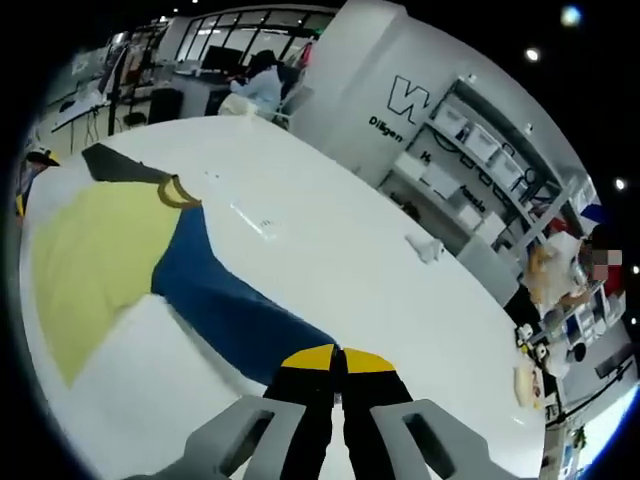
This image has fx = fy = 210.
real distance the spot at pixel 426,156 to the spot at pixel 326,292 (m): 2.29
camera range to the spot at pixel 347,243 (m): 0.52
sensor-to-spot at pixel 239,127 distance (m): 0.73
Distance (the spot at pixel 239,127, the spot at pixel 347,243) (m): 0.70
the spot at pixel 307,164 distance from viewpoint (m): 0.74
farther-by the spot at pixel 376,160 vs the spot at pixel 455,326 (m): 1.82
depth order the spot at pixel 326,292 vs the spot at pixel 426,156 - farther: spot at pixel 426,156
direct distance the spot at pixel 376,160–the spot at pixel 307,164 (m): 1.87
